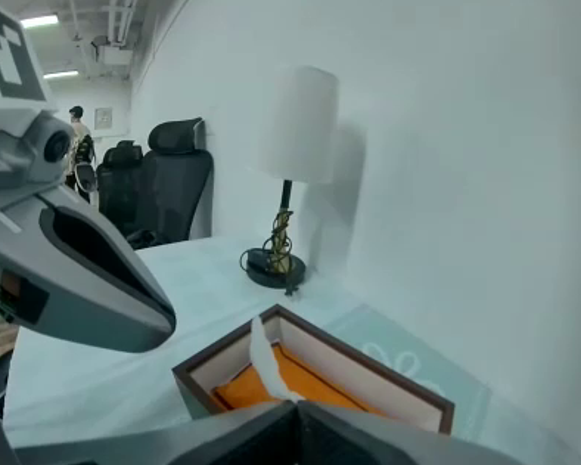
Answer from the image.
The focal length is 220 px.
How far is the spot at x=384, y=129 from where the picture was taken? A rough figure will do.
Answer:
It's about 38 centimetres away.
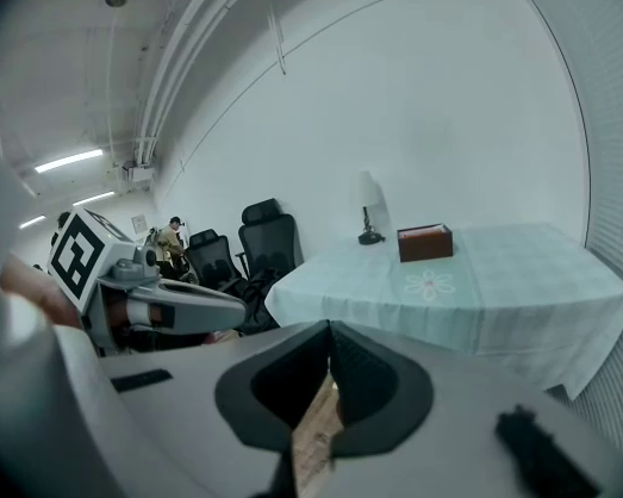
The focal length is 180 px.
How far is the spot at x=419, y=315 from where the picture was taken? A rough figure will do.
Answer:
It's about 41 centimetres away.
